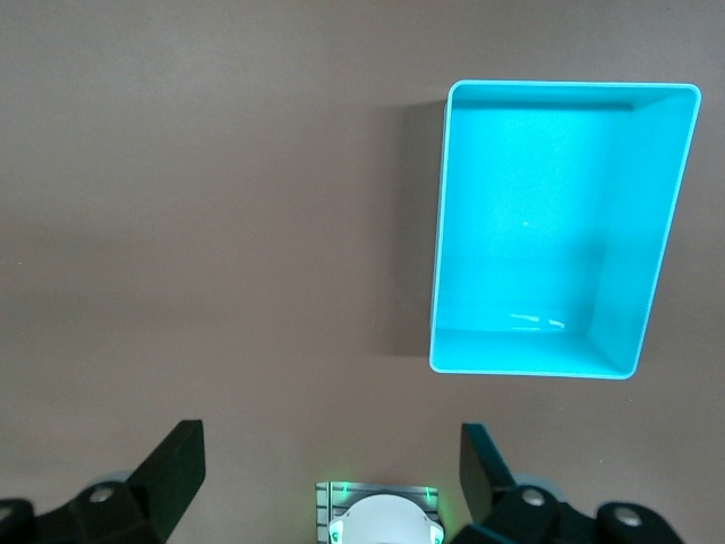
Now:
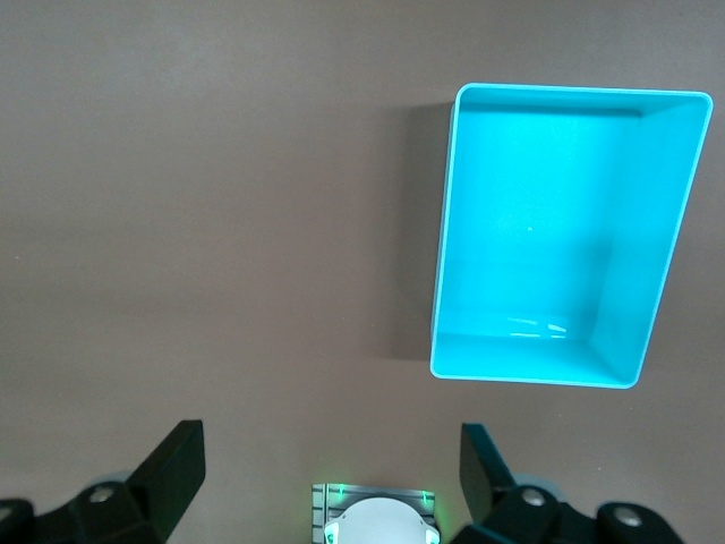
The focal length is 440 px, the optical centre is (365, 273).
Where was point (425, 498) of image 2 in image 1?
[428, 494]
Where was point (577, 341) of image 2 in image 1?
[575, 334]
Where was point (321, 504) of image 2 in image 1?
[325, 503]
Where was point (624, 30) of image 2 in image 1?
[613, 25]
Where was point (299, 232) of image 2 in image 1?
[297, 232]
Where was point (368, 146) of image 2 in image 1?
[364, 146]
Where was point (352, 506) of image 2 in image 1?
[356, 503]
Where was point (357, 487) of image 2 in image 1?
[360, 485]
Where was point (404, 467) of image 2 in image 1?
[407, 464]
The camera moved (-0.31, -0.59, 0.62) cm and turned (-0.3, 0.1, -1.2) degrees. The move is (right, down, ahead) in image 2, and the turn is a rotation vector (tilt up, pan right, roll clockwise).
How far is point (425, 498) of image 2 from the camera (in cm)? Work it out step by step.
In image 1: (428, 494)
Lens distortion: small
With the camera's turn undone = (428, 494) rotated by (0.3, -0.1, 1.2) degrees = (422, 492)
Shift in y = 492 − 498 = -6 px, too small to triangulate
Depth ≈ 69.8 cm
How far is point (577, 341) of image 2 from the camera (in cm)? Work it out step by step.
In image 1: (575, 334)
Lens distortion: small
With the camera's turn undone = (575, 334) rotated by (0.3, -0.1, 1.2) degrees = (573, 336)
Shift in y = 336 − 341 = -5 px, too small to triangulate
Depth ≈ 59.9 cm
